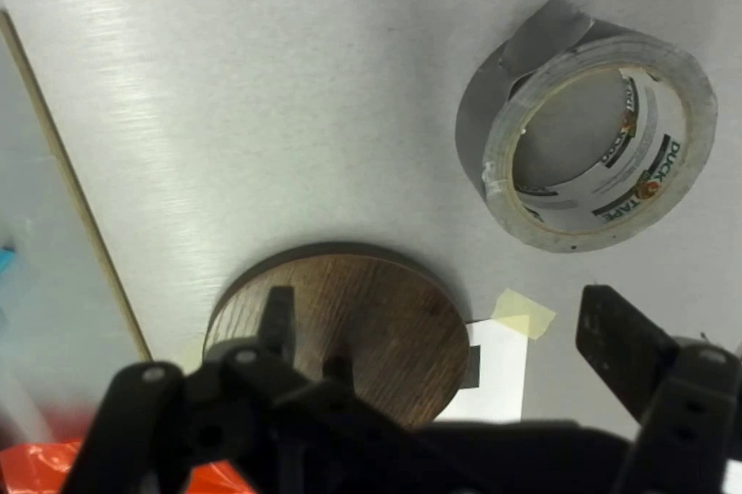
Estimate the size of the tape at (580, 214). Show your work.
True span ≈ 10.8 cm
Opposite edges: (468, 87), (692, 184)
Apparent span = sqrt((692 - 468)^2 + (184 - 87)^2) = 244 px
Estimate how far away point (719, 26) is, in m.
0.253
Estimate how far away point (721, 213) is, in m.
0.307
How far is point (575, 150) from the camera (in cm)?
28.1
